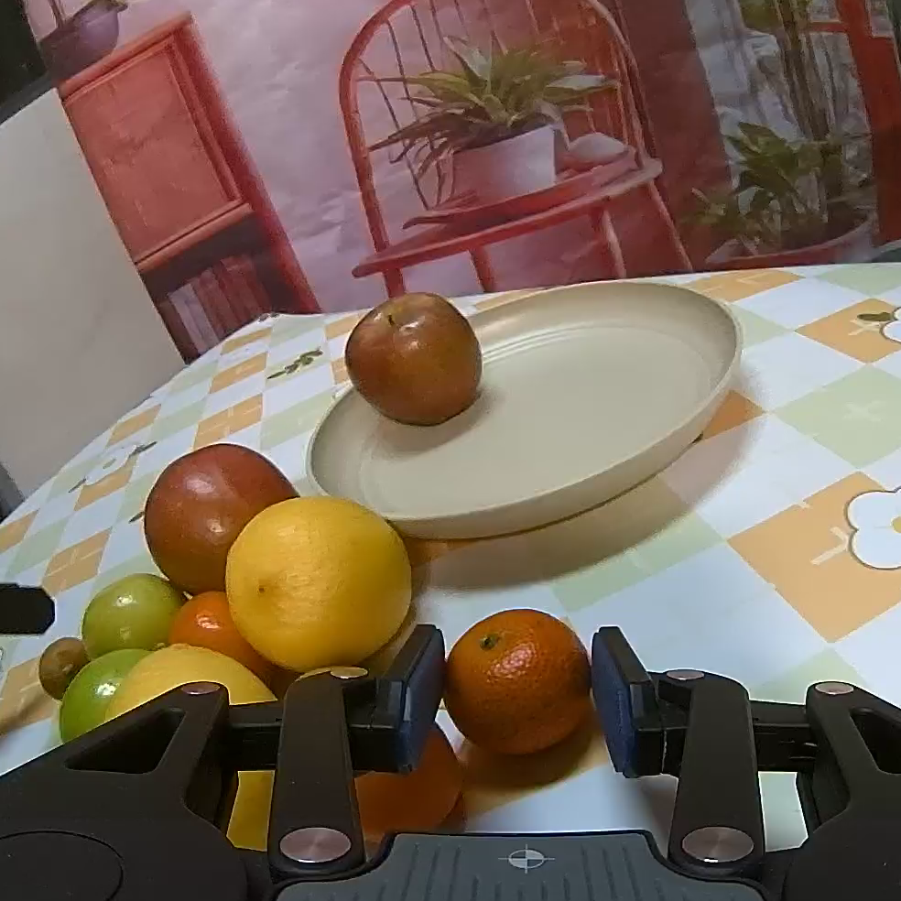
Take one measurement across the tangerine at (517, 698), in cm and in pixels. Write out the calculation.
Real size ≈ 3.3 cm
Endpoints: (511, 609), (522, 756)
Size in the image = sqrt((522 - 511)^2 + (756 - 609)^2) = 147 px
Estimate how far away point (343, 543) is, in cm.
19.0
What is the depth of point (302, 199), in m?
0.815
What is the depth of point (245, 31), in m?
0.681
